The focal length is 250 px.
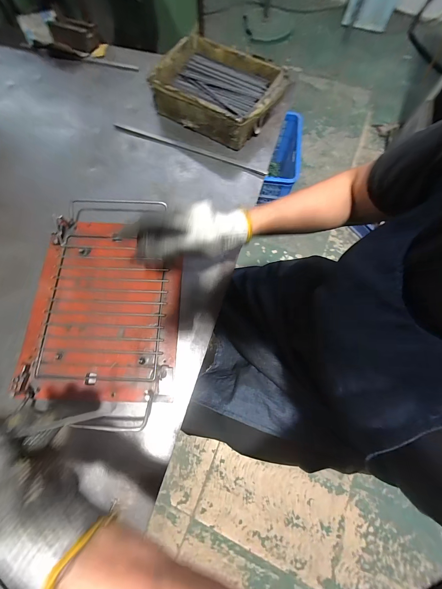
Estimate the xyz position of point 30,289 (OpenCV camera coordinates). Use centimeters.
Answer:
(-34.8, -1.1, 42.8)

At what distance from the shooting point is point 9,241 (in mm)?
439

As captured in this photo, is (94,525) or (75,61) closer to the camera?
(94,525)

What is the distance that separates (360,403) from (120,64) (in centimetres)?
83.5

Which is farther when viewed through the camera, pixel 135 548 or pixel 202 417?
pixel 202 417

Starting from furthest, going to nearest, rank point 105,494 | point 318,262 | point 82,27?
point 82,27, point 318,262, point 105,494

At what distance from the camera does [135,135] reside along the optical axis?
0.51m

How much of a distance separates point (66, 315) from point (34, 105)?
0.54 m

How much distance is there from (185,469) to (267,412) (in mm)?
723

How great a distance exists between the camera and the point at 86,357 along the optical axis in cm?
37.9

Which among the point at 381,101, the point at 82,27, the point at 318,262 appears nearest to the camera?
the point at 318,262

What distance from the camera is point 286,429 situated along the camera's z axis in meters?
0.44

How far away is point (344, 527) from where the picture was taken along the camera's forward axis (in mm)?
946

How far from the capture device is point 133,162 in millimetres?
497

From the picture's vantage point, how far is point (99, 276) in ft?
1.37

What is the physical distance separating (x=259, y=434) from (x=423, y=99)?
1687 millimetres

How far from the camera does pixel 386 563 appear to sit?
0.92 m

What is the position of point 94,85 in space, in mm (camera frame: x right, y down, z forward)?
(-307, -509, 554)

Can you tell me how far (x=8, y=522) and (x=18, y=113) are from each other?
77.9 cm

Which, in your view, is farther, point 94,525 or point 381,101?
point 381,101

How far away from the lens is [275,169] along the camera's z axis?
1297 mm

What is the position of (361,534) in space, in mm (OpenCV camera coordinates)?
(489, 841, 940)

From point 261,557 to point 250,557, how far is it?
1.56 inches
